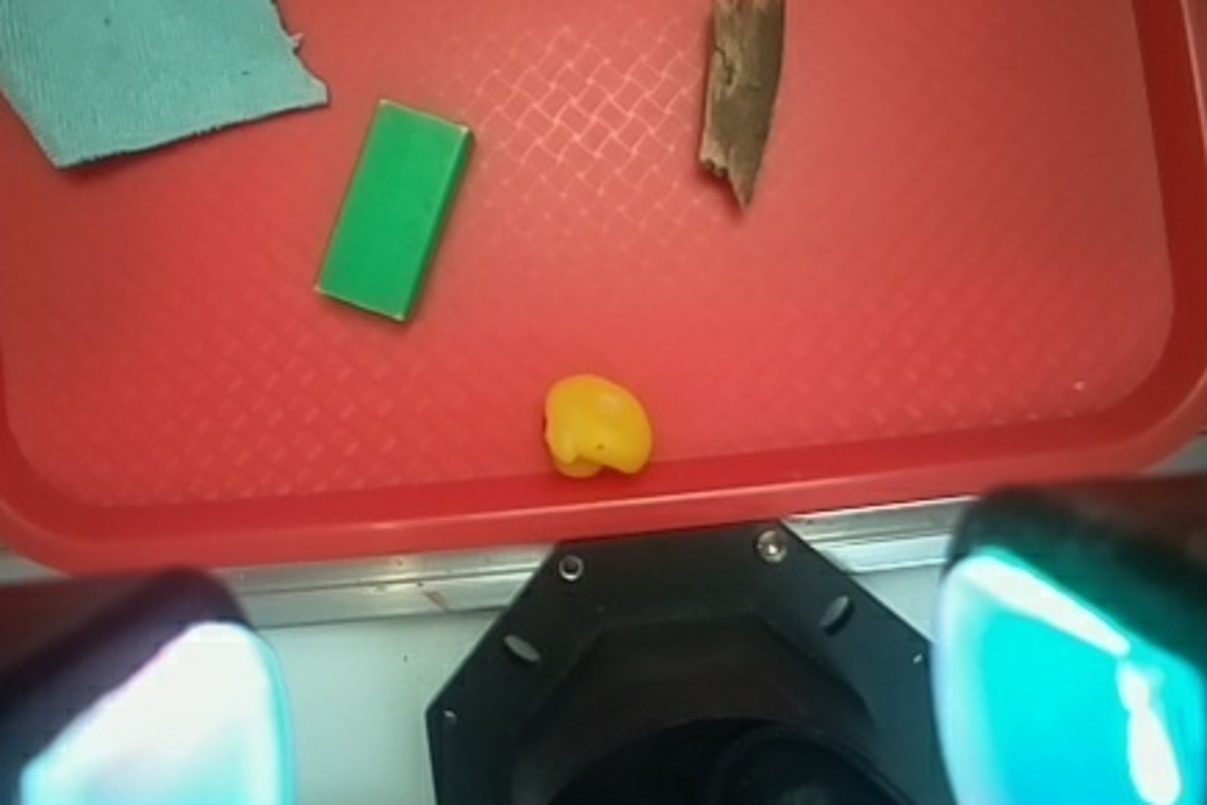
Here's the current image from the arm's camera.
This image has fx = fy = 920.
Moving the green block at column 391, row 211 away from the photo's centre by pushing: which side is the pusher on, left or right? Right
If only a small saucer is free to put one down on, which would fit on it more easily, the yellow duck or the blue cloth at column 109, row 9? The yellow duck
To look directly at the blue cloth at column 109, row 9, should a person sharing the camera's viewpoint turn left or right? Left
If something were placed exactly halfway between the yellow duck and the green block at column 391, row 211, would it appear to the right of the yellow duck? No
